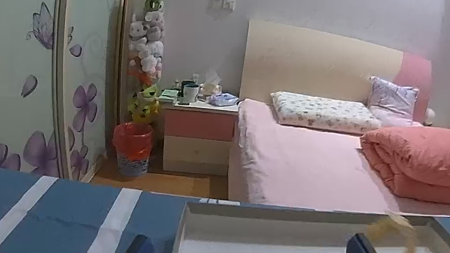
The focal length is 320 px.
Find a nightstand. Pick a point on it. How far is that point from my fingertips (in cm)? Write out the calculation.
Where the fingertips would meet: at (250, 242), depth: about 13.1 cm
Nightstand: at (199, 132), depth: about 192.9 cm
Forward = object depth - fingertip depth = 192.9 - 13.1 = 179.8 cm
Right of the fingertips: about -32.0 cm
Down from the fingertips: about -20.6 cm
Distance = sqrt(forward^2 + right^2 + down^2) = sqrt(179.8^2 + (-32.0)^2 + (-20.6)^2) = 183.8 cm
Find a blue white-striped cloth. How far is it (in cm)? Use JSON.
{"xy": [5, 241], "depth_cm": 25.1}
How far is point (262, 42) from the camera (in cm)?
202.2
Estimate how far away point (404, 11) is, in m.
2.029
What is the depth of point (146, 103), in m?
1.934
